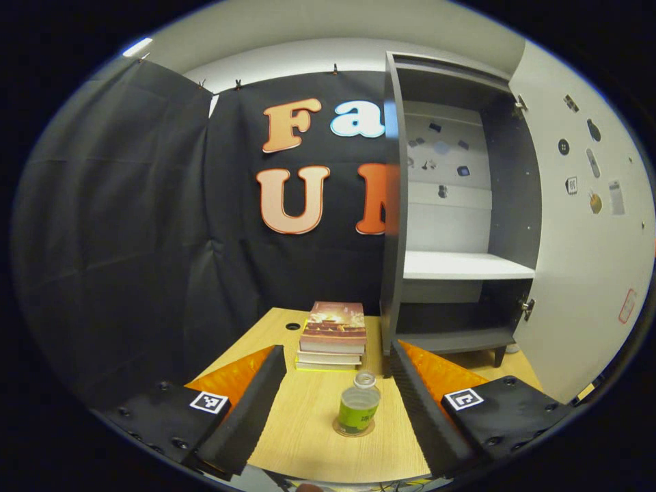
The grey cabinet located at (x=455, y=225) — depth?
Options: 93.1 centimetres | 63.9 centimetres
63.9 centimetres
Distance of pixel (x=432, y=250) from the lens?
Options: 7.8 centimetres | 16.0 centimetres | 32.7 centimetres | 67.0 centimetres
67.0 centimetres
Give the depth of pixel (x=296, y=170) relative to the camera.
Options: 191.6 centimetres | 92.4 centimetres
92.4 centimetres
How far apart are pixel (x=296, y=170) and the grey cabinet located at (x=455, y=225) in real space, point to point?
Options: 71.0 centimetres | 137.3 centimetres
71.0 centimetres
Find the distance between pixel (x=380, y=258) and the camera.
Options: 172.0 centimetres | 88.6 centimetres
88.6 centimetres
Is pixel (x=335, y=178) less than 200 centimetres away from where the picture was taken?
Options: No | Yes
Yes
